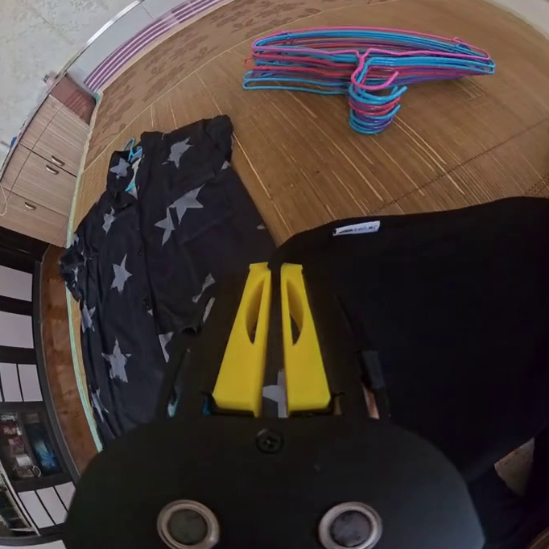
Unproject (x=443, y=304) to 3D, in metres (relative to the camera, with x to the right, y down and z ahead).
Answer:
(0.188, 0.036, 0.211)

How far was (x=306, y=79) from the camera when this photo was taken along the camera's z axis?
351 mm

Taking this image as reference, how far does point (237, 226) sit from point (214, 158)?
0.154 meters

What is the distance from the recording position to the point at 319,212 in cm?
31.1

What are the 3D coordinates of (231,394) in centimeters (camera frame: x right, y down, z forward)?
(-1.3, 3.7, 6.4)

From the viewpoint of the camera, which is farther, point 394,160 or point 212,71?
point 212,71

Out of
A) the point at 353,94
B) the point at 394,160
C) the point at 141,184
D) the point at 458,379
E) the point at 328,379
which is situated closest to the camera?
the point at 328,379

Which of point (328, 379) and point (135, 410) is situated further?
point (135, 410)

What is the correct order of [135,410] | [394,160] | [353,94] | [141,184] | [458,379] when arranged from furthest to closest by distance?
[141,184], [135,410], [394,160], [353,94], [458,379]

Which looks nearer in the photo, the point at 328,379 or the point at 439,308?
the point at 328,379

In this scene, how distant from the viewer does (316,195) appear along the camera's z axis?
0.319 meters

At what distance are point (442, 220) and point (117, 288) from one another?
1.934 feet

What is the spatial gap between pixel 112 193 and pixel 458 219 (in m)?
0.751

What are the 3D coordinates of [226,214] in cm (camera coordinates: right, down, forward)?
(-7.8, -9.6, 35.5)

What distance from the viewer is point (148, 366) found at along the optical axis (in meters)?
0.349

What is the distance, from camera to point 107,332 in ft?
1.352

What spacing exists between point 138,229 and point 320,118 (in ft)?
1.388

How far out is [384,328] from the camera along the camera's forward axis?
22.9cm

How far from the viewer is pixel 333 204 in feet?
1.005

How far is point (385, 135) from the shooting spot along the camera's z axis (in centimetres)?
30.1

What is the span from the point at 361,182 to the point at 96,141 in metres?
1.152

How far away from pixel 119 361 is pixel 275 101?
0.627m

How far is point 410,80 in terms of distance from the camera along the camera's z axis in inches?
11.15
